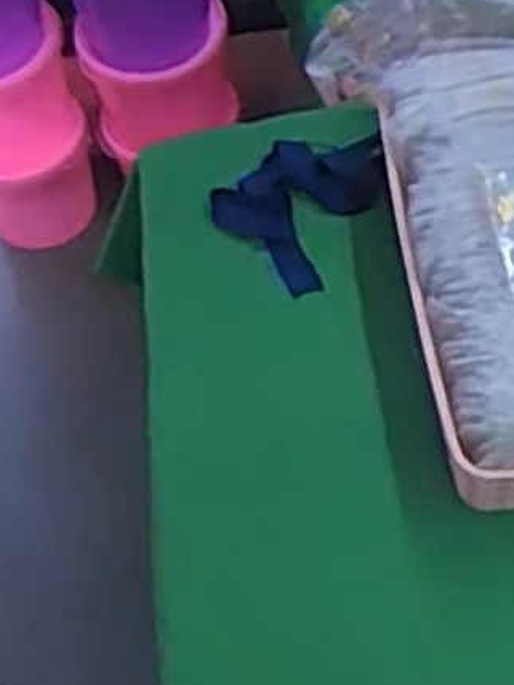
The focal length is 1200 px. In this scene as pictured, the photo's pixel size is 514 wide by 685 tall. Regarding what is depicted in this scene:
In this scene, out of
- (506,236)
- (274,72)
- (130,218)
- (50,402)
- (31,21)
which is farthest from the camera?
(274,72)

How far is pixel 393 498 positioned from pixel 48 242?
3.642 feet

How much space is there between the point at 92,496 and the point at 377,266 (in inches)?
32.73

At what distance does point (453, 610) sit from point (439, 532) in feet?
0.173

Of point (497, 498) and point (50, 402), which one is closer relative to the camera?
point (497, 498)

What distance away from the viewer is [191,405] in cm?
89.0

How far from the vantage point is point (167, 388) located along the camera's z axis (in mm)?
898

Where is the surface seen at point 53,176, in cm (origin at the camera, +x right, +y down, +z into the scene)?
(-29.3, -23.9, 172.5)

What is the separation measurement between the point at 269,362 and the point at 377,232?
5.16 inches

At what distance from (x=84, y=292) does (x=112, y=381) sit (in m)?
0.162

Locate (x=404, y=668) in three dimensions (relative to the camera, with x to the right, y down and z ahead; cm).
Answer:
(10.0, 22.0, 82.9)

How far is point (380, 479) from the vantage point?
2.719ft

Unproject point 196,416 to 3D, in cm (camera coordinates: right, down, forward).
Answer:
(-4.5, 5.4, 88.8)

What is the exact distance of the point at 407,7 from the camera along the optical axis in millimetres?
1014

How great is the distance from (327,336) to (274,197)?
0.440 ft

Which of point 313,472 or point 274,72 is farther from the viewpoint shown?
point 274,72

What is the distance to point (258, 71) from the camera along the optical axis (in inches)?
72.92

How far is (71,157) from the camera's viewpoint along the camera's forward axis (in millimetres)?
1709

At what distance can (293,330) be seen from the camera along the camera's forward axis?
882mm

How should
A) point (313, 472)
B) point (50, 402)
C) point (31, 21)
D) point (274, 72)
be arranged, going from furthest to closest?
point (274, 72), point (50, 402), point (31, 21), point (313, 472)

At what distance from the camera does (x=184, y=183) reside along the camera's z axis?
92.9 centimetres

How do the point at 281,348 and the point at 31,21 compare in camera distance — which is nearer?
the point at 281,348

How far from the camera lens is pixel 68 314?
1745 millimetres
